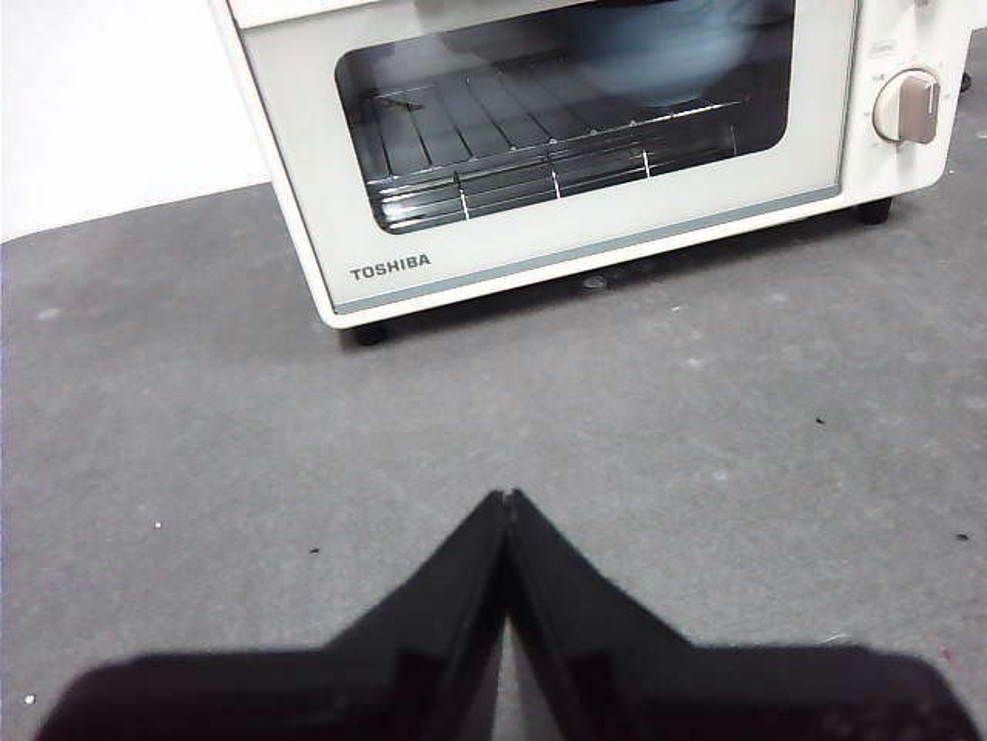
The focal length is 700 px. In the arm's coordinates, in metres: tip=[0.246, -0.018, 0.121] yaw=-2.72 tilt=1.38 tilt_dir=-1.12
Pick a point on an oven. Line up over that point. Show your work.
Oven: at (586, 139)
Where the gripper would land: below the picture
Gap right in the picture ≈ 0.041 m
Gap up in the picture ≈ 0.270 m
Picture right, in the arm's axes = (cos(yaw), sin(yaw)) = (cos(-2.72), sin(-2.72)) = (-0.912, -0.409)
Picture up, in the arm's axes = (-sin(yaw), cos(yaw)) = (0.409, -0.912)
Move = gap right * picture right + gap up * picture up = 0.041 * (-0.912, -0.409) + 0.270 * (0.409, -0.912) = (0.073, -0.263) m
New position = tip + move = (0.246, -0.018) + (0.073, -0.263) = (0.319, -0.281) m
Distance to move = sqrt(0.073^2 + (-0.263)^2) = 0.273 m
Lined up before moving (within 0.02 m)? 0.273 >= 0.02, so no
